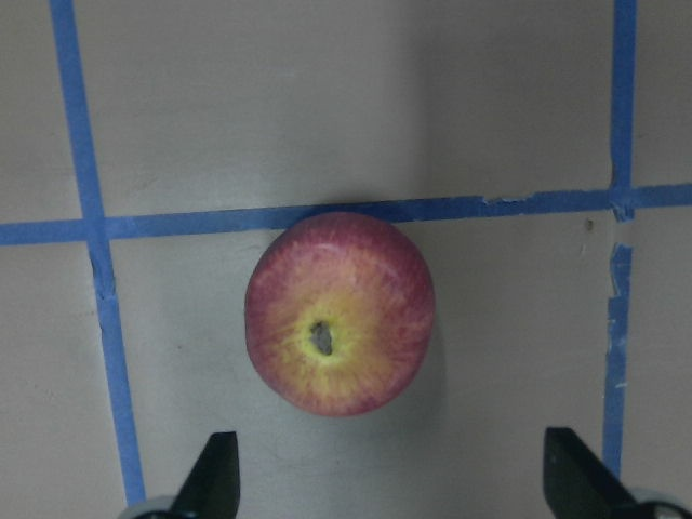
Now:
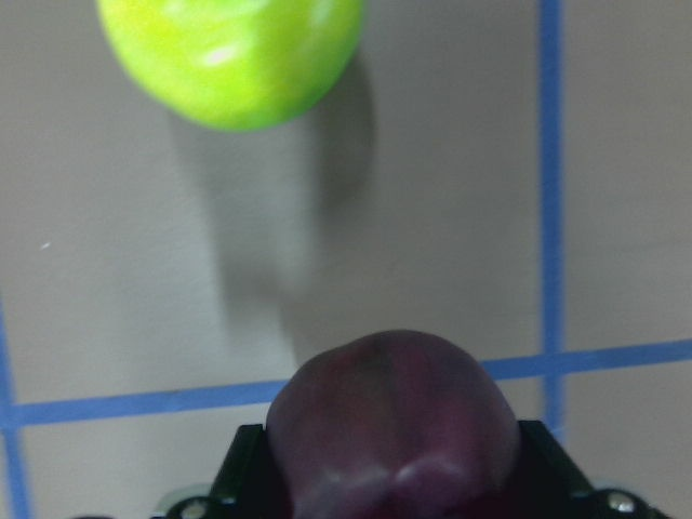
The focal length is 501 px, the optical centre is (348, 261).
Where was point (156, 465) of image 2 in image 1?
out of view
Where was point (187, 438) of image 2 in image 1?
out of view
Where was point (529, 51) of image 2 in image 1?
out of view
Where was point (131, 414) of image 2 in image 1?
out of view
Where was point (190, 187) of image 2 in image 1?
out of view
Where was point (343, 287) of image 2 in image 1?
out of view
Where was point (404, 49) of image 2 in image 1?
out of view
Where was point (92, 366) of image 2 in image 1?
out of view
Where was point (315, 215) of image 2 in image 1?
out of view
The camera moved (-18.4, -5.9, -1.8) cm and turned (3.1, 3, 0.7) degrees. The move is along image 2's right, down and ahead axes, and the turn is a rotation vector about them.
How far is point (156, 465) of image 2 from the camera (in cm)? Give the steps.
Match in image 1: out of view, so can't triangulate
Estimated depth ≈ 23.1 cm
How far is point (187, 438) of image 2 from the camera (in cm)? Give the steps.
Match in image 1: out of view, so can't triangulate
Estimated depth ≈ 23.0 cm
